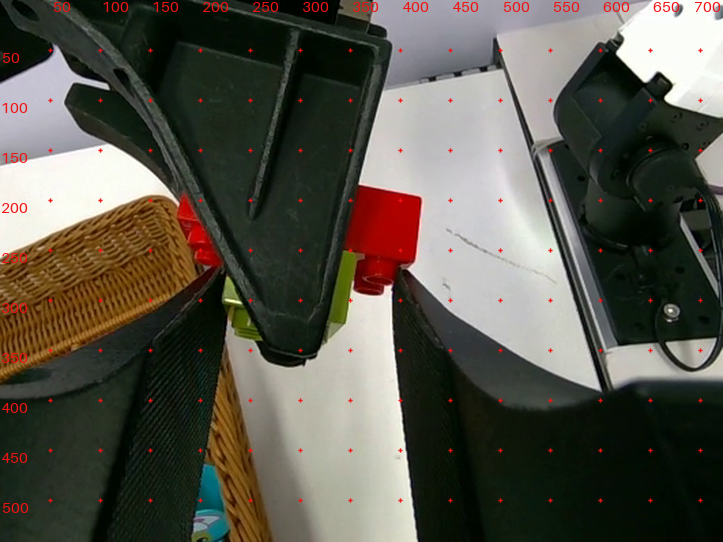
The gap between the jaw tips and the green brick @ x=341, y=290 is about 1.3cm.
